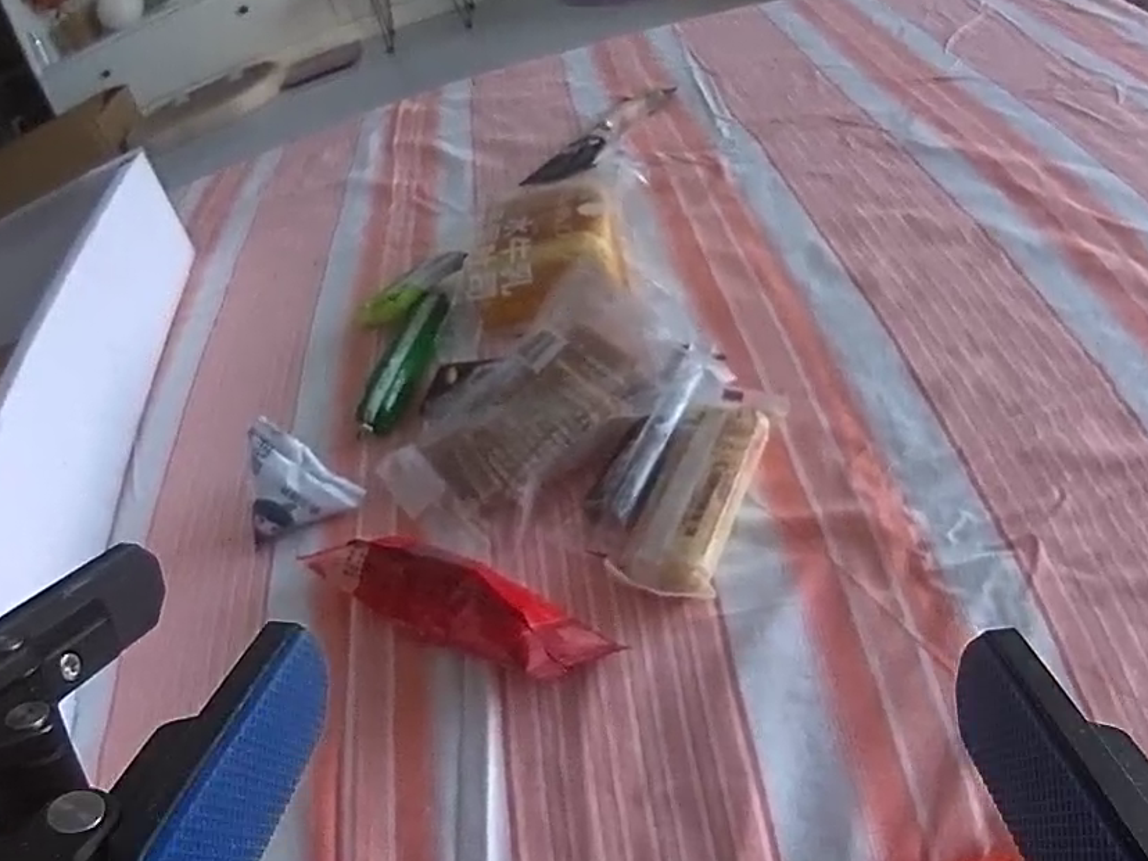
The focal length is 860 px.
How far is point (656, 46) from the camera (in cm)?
70.7
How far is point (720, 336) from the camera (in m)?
0.408
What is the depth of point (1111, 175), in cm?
44.0
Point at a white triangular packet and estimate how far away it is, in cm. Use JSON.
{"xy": [293, 483], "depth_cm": 35.3}
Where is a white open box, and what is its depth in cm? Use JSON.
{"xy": [71, 369], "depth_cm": 40.0}
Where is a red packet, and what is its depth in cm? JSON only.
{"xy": [480, 601], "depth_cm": 29.0}
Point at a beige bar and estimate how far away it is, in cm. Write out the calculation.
Location: (702, 501)
Edge pixels: (655, 477), (739, 508)
Apparent size = √((739 - 655)² + (508 - 477)²) = 90 px
True size ≈ 3.5 cm
Distance from the camera = focal length · true size / apparent size = 860 · 3.5 / 90 = 33.4 cm
